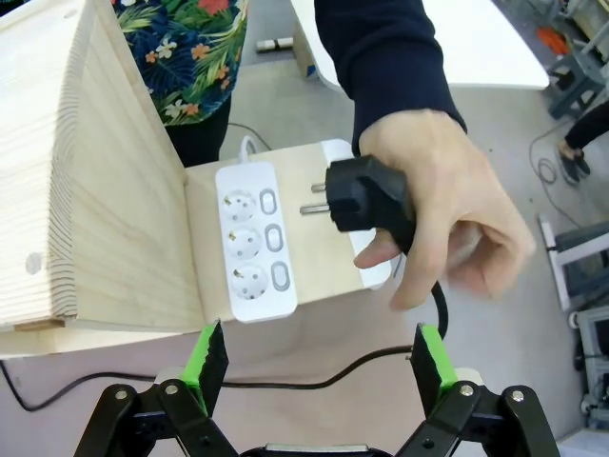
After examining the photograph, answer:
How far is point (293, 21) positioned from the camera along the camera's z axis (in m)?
1.761

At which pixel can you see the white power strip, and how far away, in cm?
(249, 238), 36.0 cm

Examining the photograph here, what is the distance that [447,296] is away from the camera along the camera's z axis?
4.453ft

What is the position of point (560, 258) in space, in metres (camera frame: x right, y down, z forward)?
(1.295, 0.110, 1.407)

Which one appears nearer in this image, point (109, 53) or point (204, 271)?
point (109, 53)

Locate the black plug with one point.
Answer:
[363,195]

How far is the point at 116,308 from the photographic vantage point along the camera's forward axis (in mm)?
149

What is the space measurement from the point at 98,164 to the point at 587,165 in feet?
8.090

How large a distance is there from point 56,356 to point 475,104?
211.4cm

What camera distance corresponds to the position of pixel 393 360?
0.427 metres

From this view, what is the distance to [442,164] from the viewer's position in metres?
0.172

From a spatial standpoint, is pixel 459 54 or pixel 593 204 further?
pixel 593 204

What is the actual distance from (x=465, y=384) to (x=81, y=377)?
48.4 centimetres

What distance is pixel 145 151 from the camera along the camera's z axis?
0.830 ft

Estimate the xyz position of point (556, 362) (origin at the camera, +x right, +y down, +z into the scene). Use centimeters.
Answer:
(124.0, 62.0, 130.1)

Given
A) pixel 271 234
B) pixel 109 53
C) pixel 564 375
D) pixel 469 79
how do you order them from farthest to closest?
pixel 564 375
pixel 469 79
pixel 271 234
pixel 109 53

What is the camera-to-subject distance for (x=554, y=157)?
1.698 metres

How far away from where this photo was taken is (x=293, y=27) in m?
1.736

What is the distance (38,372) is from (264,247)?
0.397 m
